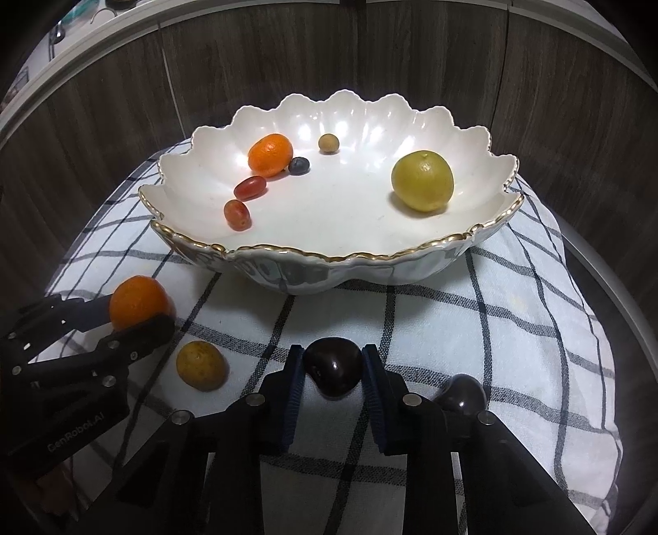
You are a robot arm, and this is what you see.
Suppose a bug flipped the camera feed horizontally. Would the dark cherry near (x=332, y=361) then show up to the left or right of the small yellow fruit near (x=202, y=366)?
left
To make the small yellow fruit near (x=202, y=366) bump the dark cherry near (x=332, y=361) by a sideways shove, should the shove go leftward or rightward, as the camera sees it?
rightward
